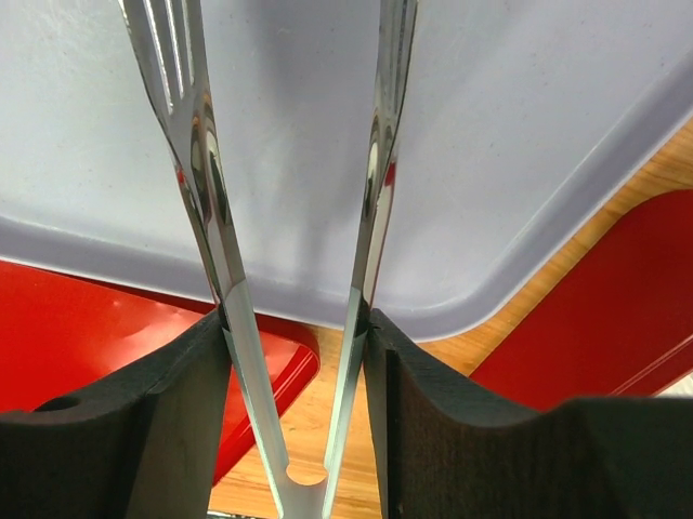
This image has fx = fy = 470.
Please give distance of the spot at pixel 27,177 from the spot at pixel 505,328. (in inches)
8.4 inches.
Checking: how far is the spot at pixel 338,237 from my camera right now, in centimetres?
17.8 centimetres.
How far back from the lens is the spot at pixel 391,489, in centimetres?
9.5 centimetres.
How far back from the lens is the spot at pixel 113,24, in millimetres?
118 millimetres.
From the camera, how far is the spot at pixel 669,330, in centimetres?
16.4 centimetres.
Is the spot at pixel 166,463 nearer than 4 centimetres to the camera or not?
No.
